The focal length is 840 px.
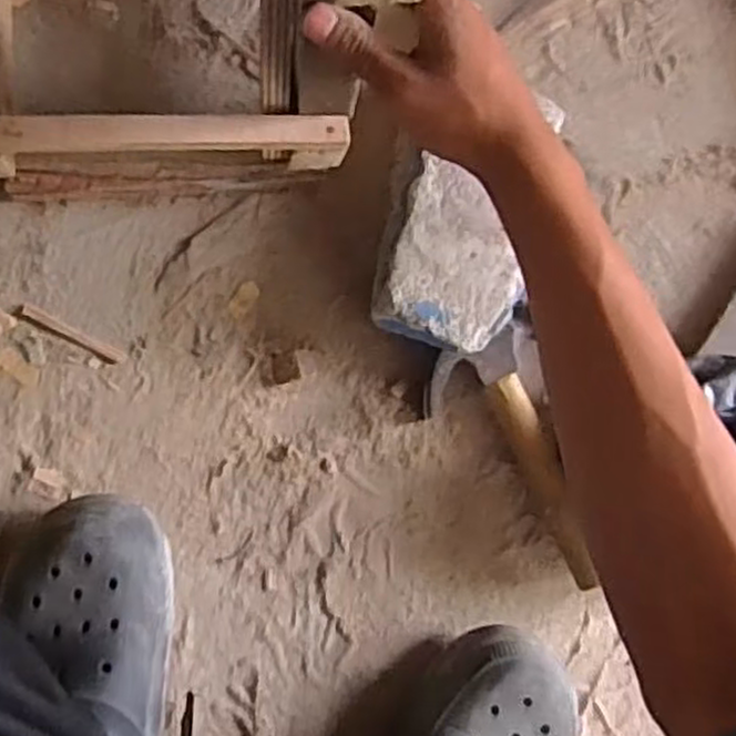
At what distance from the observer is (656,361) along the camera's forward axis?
37.5 centimetres

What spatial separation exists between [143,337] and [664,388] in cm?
40.5

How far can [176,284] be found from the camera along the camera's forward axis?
0.642 metres

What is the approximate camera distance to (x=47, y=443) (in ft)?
2.055

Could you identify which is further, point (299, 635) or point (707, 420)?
point (299, 635)

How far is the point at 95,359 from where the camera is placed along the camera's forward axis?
63.3 cm

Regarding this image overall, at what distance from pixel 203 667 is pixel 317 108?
41.4cm

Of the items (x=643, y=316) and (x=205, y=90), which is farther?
(x=205, y=90)

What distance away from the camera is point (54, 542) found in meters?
0.565

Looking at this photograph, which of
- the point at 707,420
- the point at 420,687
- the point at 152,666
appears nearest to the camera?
the point at 707,420

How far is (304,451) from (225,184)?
214 mm

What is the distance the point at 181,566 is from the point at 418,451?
7.83 inches

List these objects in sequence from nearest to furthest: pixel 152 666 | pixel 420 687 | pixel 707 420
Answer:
1. pixel 707 420
2. pixel 152 666
3. pixel 420 687

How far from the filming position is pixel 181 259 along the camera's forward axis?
0.644 metres

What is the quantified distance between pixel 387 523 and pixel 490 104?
36.4cm

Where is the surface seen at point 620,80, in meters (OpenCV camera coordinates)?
(0.214, -0.246, 0.702)

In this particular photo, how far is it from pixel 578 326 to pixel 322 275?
304 millimetres

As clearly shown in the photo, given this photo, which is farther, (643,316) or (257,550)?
(257,550)

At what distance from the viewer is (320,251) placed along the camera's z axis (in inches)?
25.74

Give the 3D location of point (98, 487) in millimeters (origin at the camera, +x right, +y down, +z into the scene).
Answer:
(-203, 88, 628)

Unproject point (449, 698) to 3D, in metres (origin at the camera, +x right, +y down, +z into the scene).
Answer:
(0.055, 0.228, 0.605)

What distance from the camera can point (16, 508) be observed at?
618mm

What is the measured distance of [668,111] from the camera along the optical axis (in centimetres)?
70.6
